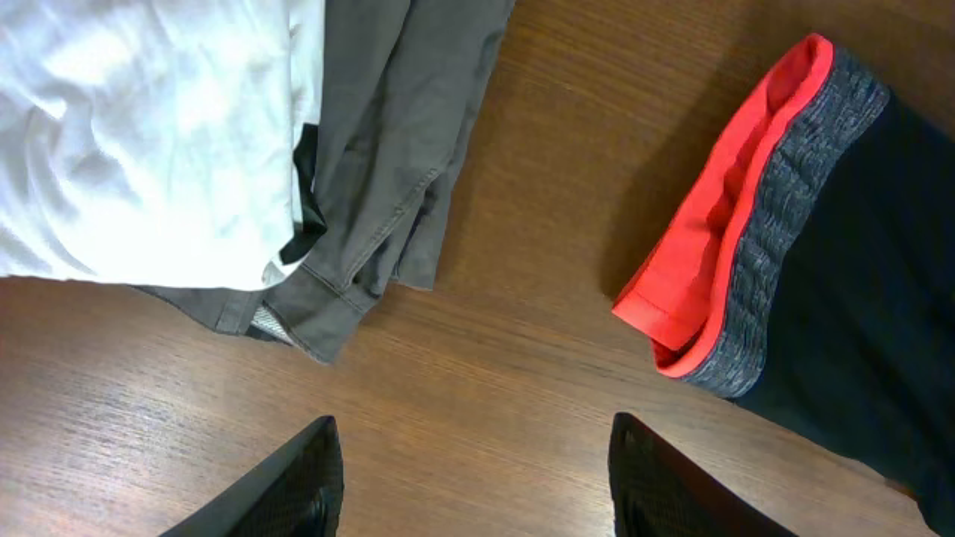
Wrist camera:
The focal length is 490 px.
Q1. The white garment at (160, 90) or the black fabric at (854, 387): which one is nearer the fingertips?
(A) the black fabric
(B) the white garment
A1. B

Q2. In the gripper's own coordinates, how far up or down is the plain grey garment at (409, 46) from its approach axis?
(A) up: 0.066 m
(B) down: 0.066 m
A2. A

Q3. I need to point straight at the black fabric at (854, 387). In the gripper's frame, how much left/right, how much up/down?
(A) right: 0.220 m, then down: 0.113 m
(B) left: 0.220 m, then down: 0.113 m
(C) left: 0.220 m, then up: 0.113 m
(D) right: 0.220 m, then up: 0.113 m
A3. A

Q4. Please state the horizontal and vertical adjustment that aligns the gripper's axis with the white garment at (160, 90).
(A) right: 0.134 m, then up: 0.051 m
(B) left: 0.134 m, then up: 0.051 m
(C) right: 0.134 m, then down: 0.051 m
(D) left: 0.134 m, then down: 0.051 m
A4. B

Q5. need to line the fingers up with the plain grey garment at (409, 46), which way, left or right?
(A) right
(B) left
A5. B

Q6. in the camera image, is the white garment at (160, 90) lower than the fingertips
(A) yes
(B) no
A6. B

